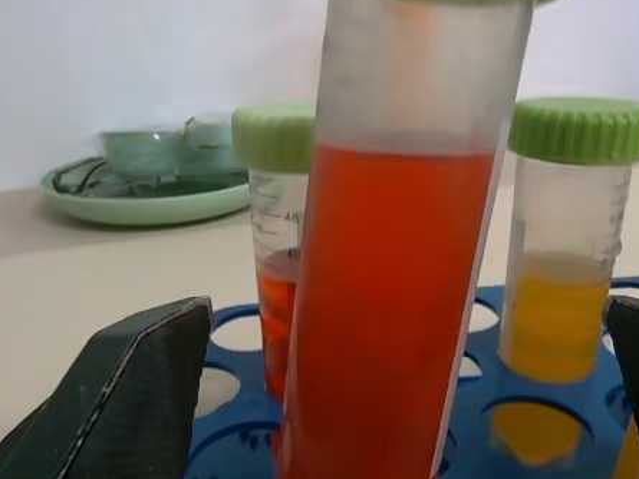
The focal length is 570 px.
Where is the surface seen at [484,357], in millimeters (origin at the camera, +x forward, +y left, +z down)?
(167, -50, 36)

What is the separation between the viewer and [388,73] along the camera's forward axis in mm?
74

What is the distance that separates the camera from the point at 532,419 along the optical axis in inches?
5.79

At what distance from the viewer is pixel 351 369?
0.284ft

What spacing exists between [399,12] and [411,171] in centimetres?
2.0

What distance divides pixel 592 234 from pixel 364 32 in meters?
0.095

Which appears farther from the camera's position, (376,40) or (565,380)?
(565,380)

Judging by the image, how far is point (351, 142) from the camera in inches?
3.14

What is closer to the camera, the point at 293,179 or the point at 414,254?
the point at 414,254

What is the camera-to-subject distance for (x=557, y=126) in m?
0.130

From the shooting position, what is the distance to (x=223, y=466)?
14.3cm

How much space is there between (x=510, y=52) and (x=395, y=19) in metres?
0.017

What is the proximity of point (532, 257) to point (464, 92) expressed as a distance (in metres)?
0.086

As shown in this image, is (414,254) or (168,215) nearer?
(414,254)

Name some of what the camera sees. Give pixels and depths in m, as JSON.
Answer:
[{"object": "yellow-orange tube", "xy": [562, 280], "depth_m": 0.147}, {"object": "shorter red tube", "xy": [273, 258], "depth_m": 0.142}]

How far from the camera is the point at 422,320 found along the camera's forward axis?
84 mm

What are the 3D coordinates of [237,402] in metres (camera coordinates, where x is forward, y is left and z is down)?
(0.150, 0.022, 0.043)

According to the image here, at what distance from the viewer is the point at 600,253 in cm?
14.3
